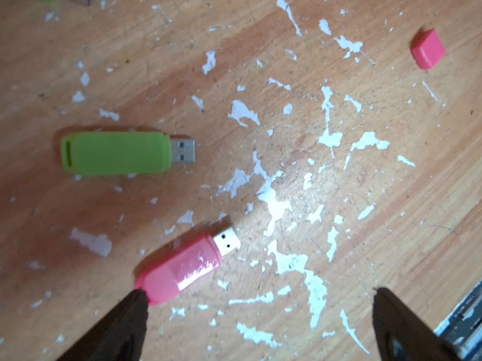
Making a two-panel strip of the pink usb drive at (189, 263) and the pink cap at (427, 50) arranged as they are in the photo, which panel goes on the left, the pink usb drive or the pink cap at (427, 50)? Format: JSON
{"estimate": "the pink usb drive"}

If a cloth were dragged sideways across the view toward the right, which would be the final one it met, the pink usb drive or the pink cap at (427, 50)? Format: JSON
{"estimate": "the pink cap"}

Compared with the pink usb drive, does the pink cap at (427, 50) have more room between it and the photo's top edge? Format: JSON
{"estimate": "no"}

